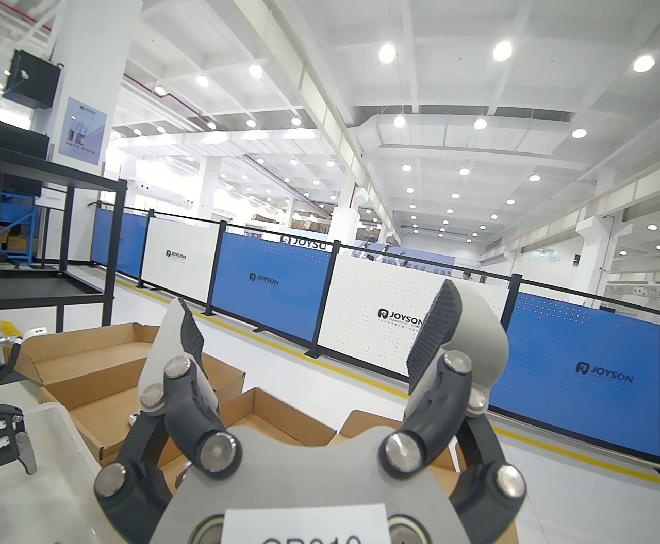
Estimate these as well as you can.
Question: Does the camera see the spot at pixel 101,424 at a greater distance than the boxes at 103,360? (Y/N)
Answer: N

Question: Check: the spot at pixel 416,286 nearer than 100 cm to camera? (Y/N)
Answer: N

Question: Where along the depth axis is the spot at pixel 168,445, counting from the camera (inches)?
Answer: 15.6 in

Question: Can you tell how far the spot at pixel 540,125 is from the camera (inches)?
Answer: 125.8 in

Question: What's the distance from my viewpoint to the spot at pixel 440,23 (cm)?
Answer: 220.4 cm

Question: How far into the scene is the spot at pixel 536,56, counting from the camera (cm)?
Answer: 222.2 cm

